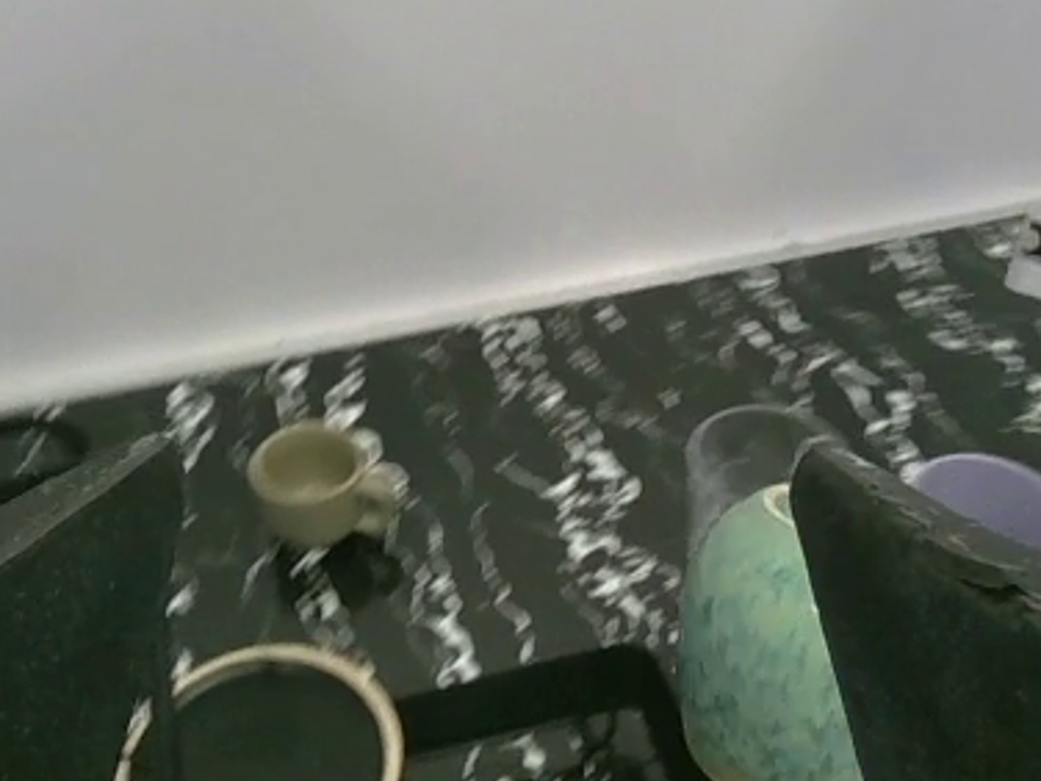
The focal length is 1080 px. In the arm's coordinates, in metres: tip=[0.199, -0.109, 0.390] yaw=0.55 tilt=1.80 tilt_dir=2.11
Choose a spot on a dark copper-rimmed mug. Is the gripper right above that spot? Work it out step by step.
Dark copper-rimmed mug: pixel (258, 774)
Where the gripper would land: below the image
Offset right in the image: about -0.091 m
Offset up in the image: about 0.110 m
Image right, in the arm's axes = (cos(yaw), sin(yaw)) = (cos(0.55), sin(0.55)) = (0.853, 0.523)
Image up, in the arm's axes = (-sin(yaw), cos(yaw)) = (-0.523, 0.853)
Move = offset right * image right + offset up * image up = -0.091 * (0.853, 0.523) + 0.110 * (-0.523, 0.853) = (-0.135, 0.046) m
Goal = tip + move = (0.199, -0.109) + (-0.135, 0.046) = (0.064, -0.063) m
Distance to move = sqrt((-0.135)^2 + 0.046^2) = 0.143 m
Lined up (within 0.02 m)? 0.143 >= 0.02, so no
